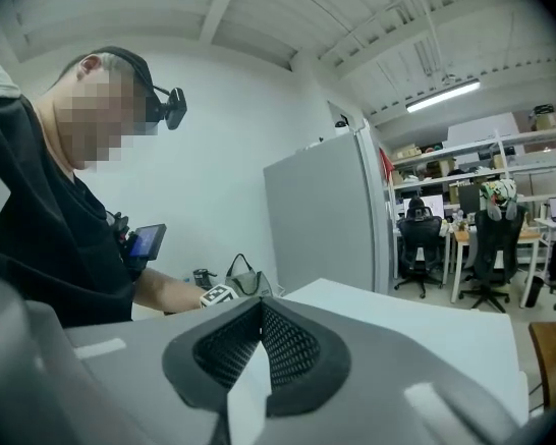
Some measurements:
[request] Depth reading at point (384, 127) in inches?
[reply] 97.7 inches
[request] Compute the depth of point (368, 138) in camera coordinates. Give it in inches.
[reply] 17.5 inches
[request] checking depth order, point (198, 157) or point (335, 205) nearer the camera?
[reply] point (335, 205)
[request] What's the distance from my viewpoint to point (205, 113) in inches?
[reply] 29.2 inches
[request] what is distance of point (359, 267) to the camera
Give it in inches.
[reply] 20.7 inches
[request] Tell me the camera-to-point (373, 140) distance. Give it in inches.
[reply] 19.0 inches
